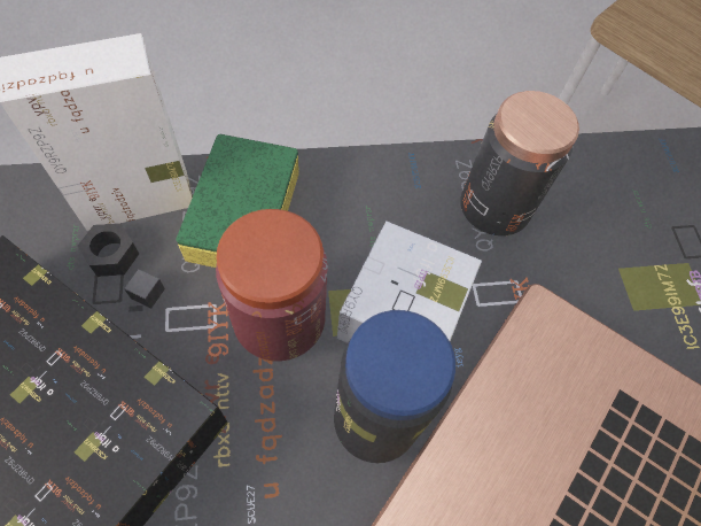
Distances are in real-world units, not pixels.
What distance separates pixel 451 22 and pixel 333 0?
405mm

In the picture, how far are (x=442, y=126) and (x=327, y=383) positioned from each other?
138.8cm

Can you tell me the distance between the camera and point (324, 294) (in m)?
0.40

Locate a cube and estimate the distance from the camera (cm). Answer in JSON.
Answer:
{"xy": [145, 288], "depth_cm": 45.4}

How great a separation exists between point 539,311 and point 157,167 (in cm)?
33.1

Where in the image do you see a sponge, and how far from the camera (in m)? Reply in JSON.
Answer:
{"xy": [235, 192], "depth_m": 0.482}

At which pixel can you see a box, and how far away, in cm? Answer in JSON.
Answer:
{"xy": [410, 281], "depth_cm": 43.0}

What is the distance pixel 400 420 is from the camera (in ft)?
1.01

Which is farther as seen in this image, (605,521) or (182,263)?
(182,263)

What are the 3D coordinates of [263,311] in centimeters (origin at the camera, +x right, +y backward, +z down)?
(-5.6, -36.7, 3.1)

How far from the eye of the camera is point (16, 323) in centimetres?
40.2

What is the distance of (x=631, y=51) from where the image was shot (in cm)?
124.0

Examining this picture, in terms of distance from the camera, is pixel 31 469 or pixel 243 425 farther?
pixel 243 425

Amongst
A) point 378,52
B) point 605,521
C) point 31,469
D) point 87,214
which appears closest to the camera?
point 31,469

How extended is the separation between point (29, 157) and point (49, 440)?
1.45 m

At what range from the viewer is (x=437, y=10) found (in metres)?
1.95

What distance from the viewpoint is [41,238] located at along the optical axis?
1.615ft

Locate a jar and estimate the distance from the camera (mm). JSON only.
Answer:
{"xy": [391, 384], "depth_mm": 299}

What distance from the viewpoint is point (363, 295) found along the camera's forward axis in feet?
1.39

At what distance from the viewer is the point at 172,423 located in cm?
37.7

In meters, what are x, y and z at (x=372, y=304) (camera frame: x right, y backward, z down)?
(0.016, -0.420, 0.031)
